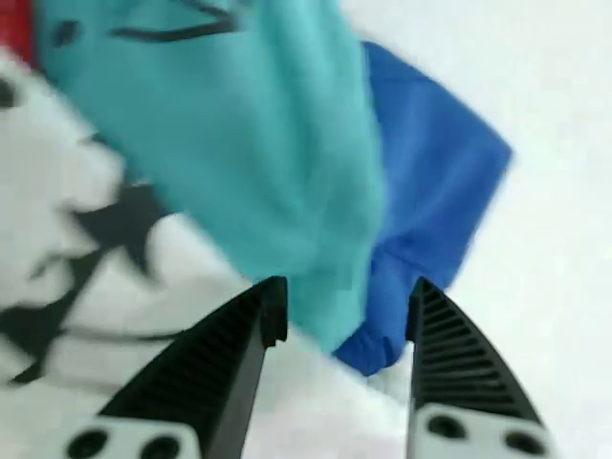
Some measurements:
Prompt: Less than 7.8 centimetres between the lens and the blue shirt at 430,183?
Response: no

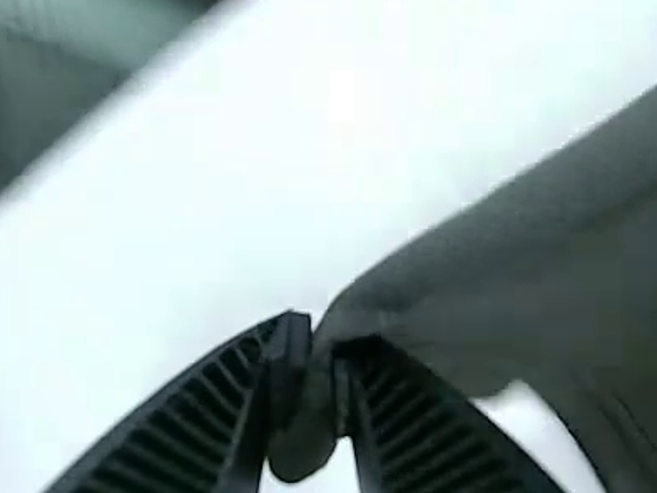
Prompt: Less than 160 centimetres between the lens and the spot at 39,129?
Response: yes

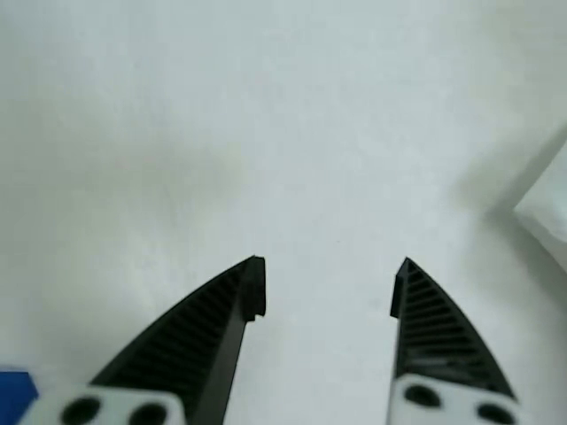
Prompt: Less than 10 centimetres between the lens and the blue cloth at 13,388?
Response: no

